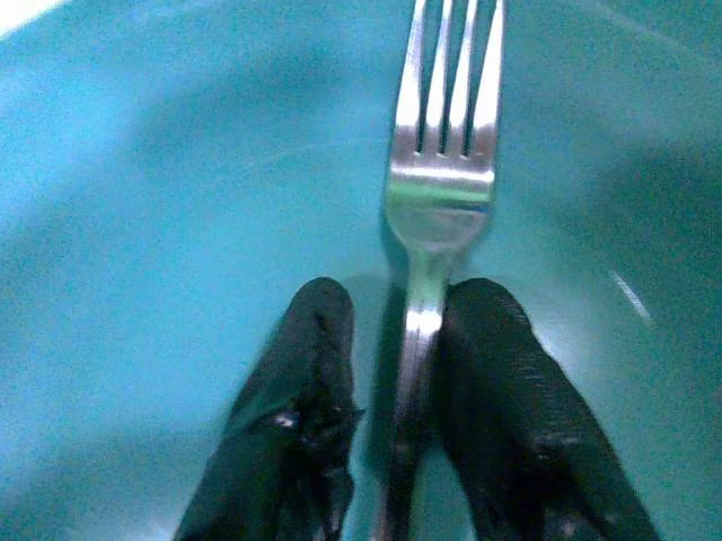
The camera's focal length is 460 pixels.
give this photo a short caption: gripper reaching for a fork
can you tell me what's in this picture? a silver fork lies on a smooth teal surface, with two dark gripper fingers on either side of its handle.
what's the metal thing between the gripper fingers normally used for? picking up and eating food
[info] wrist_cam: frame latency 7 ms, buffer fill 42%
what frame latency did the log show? 7 ms
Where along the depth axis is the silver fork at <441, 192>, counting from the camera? approximately 99 mm
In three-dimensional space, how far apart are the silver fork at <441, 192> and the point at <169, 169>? approximately 61 mm
